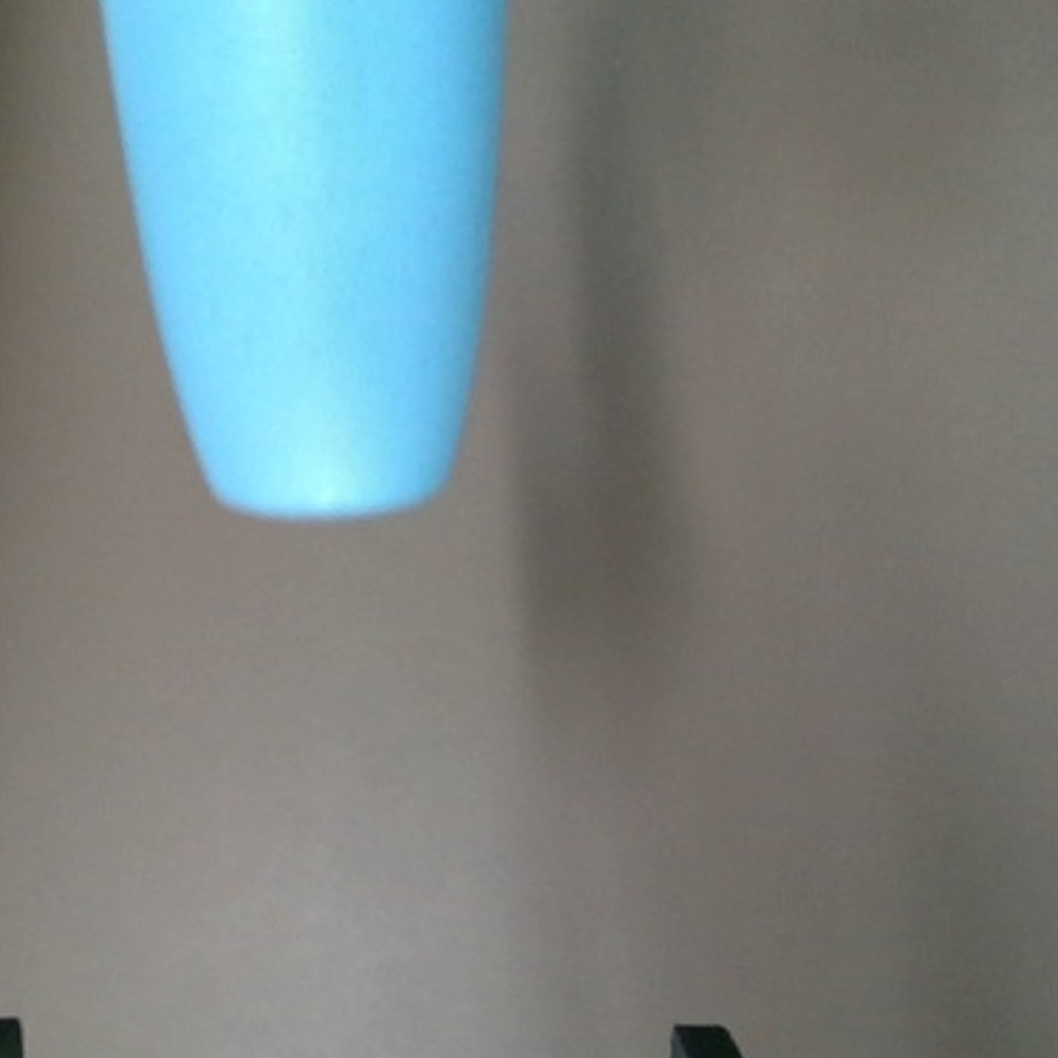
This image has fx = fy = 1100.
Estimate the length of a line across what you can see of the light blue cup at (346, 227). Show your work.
Actual size ≈ 7.4 cm
Edges: (140, 227), (490, 227)
Apparent size = 490 - 140 = 350 px
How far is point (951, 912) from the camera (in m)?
0.541
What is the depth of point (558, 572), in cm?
60.1
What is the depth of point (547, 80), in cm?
68.4
